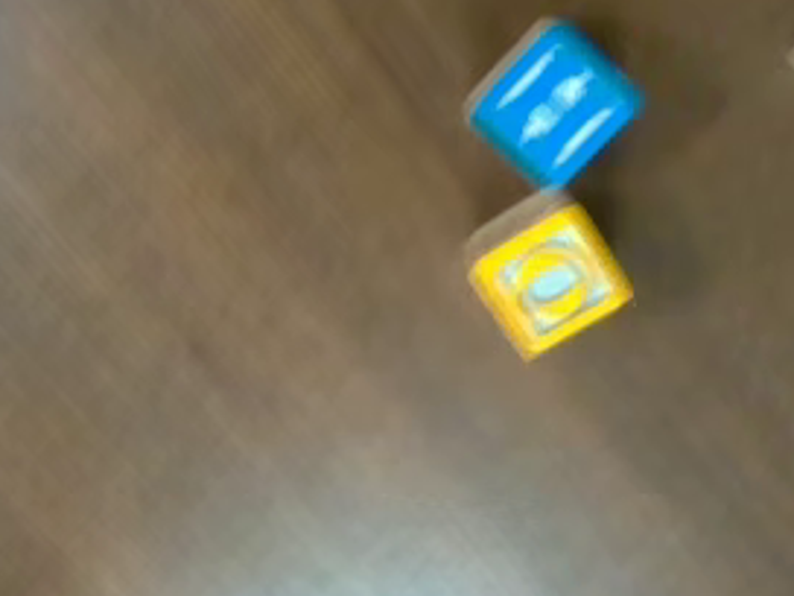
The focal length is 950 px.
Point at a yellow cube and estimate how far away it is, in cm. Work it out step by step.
Pixel: (544, 270)
Endpoints: (490, 305), (598, 237)
Span in the image = sqrt((598 - 490)^2 + (305 - 237)^2) = 128 px
Real span: about 3.3 cm
Depth = focal length * real span / span in the image = 950 * 3.3 / 128 = 24.5 cm
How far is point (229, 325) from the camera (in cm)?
29.1
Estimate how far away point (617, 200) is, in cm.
27.1
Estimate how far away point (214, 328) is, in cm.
29.2
